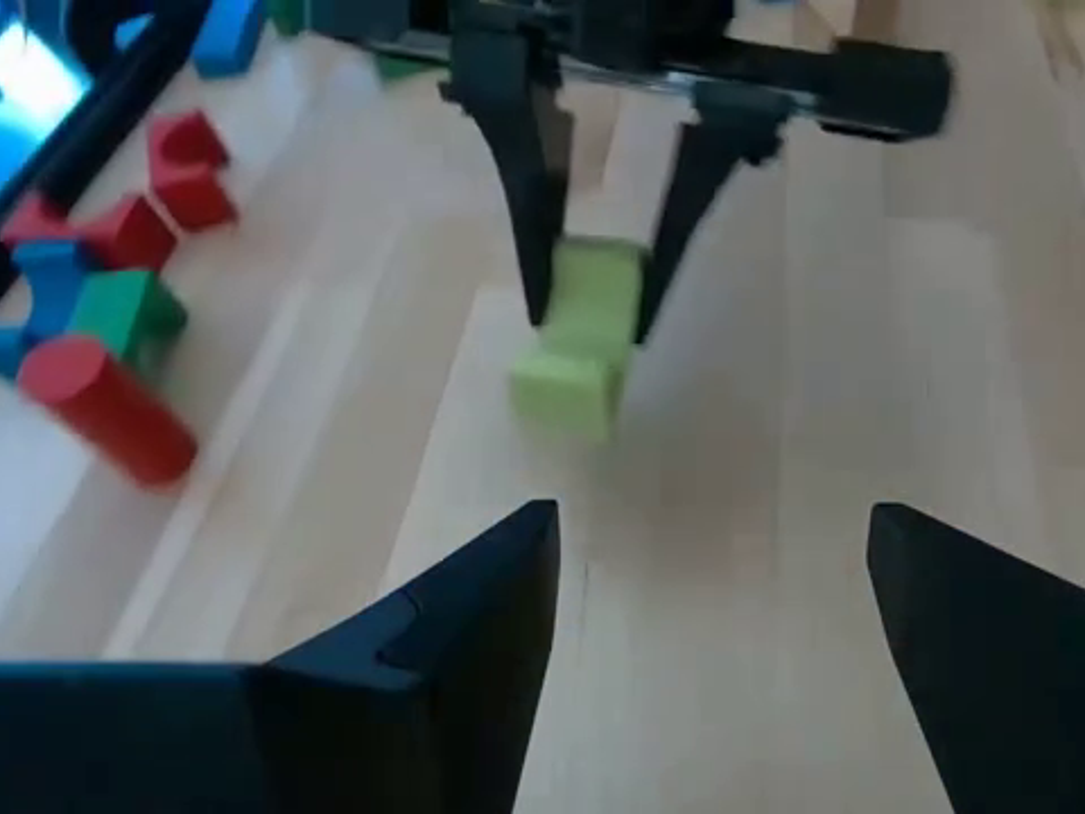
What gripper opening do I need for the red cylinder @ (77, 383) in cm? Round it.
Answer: about 3 centimeters
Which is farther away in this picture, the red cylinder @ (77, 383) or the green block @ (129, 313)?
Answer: the green block
